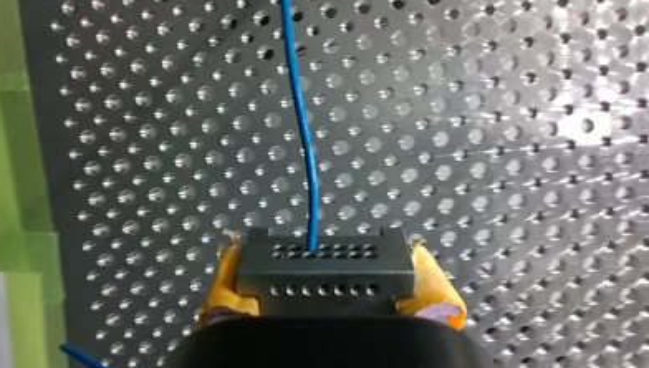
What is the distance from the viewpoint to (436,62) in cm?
29.4

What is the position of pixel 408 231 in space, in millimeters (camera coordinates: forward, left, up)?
(304, -51, -29)

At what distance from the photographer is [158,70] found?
309mm

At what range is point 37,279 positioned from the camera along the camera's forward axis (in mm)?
330

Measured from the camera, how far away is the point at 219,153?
0.310 metres

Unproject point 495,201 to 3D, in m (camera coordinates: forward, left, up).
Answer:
(0.298, -0.102, -0.010)

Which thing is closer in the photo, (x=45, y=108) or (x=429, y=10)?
(x=429, y=10)

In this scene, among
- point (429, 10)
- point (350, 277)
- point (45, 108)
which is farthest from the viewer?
point (45, 108)

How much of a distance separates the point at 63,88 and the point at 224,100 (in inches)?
4.12

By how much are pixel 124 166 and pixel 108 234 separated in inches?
1.80

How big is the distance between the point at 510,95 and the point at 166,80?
207 millimetres

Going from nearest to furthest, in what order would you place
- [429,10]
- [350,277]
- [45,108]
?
[350,277]
[429,10]
[45,108]

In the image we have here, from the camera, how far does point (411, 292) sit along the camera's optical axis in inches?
4.53

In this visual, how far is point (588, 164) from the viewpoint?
0.960 feet

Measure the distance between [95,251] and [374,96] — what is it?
205 millimetres

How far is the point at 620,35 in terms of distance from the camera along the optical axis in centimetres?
28.3

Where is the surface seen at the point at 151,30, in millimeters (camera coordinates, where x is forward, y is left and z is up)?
(307, 106, 94)

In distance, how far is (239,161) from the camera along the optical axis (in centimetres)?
31.0

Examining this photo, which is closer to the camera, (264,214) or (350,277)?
(350,277)

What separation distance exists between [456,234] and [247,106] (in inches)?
5.86

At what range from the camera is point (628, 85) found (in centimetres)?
28.5

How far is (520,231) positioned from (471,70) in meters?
0.099

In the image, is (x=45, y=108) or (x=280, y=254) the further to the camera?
(x=45, y=108)
